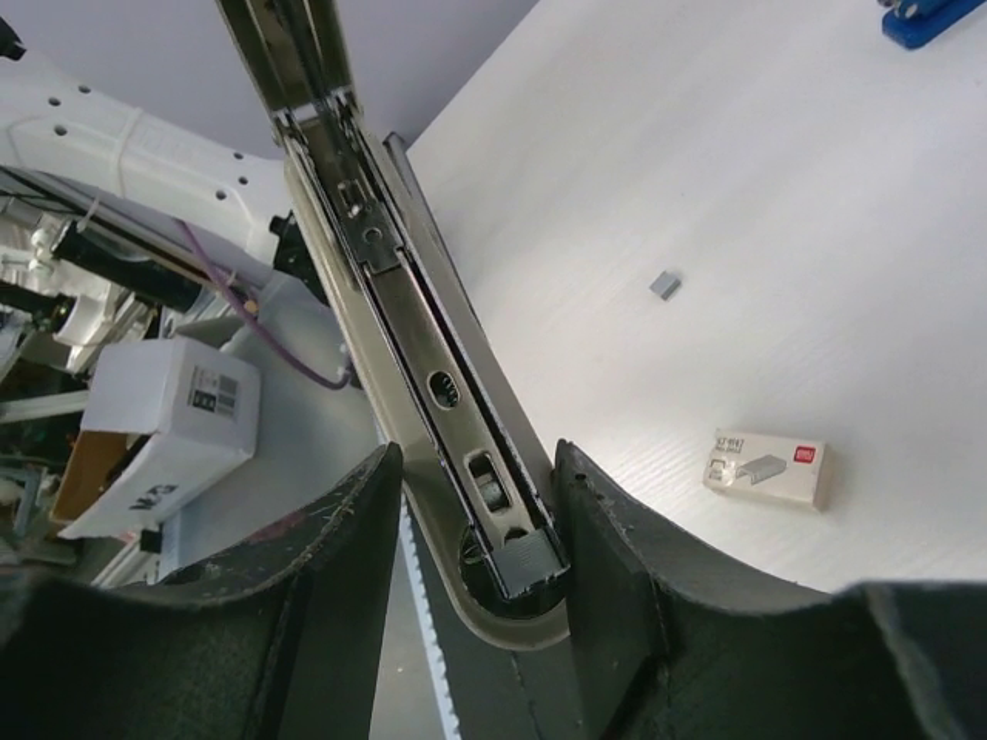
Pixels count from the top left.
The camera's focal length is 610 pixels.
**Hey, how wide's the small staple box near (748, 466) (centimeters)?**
Approx. 3.1 centimeters.

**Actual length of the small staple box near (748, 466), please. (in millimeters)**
Approx. 52 millimeters.

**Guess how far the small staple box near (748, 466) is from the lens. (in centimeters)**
Approx. 29.1 centimeters.

